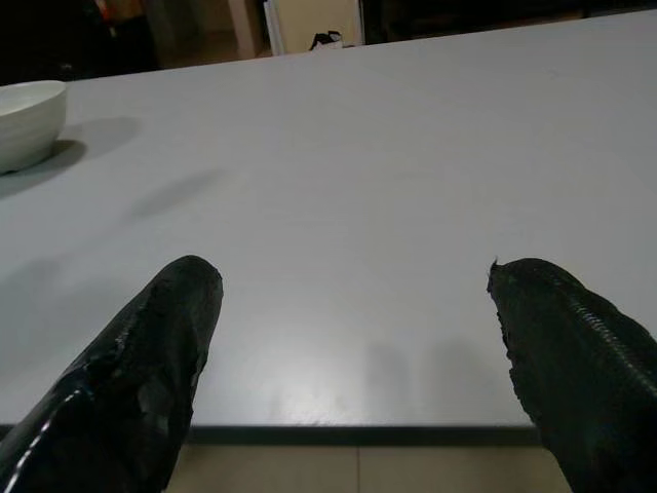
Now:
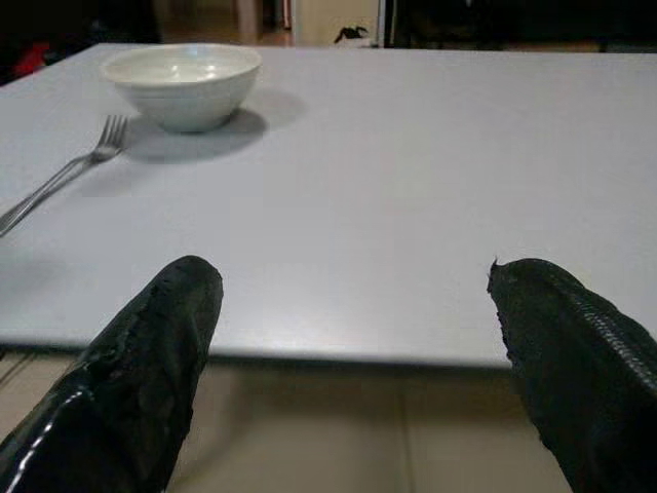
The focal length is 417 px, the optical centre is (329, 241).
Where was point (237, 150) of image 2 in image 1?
[31, 184]
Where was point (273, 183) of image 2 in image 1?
[30, 215]
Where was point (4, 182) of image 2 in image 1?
out of view
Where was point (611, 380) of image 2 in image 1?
on the gripper
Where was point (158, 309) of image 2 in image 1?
on the gripper
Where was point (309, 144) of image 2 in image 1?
[102, 170]
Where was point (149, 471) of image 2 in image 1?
on the gripper
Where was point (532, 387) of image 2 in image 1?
on the gripper
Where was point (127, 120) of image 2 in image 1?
out of view
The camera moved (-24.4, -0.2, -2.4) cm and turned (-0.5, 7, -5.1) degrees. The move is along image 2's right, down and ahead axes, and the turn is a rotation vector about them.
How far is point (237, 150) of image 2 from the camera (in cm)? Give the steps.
Match in image 1: (31, 184)
Lens distortion: small
Corrected for the turn = (31, 184) rotated by (0.5, -7, 5.1) degrees = (-47, 143)
Shift in x = -47 - 237 = -284 px
Pixels from centre = -47 - 329 = -376 px
Depth = (focal length × move right - pixels from centre × move ahead) / shift = (417 × (-24.4) - (-376) × (-2.4)) / (-284) = (-10174.8 - 902.4) / (-284) = -11077.2 / (-284) = 39.0 cm
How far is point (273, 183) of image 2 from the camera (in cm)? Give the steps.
Match in image 1: (30, 215)
Lens distortion: small
Corrected for the turn = (30, 215) rotated by (0.5, -7, 5.1) degrees = (-51, 177)
Shift in x = -51 - 273 = -324 px
Pixels from centre = -51 - 329 = -380 px
Depth = (focal length × move right - pixels from centre × move ahead) / shift = (417 × (-24.4) - (-380) × (-2.4)) / (-324) = (-10174.8 - 912) / (-324) = -11086.8 / (-324) = 34.2 cm
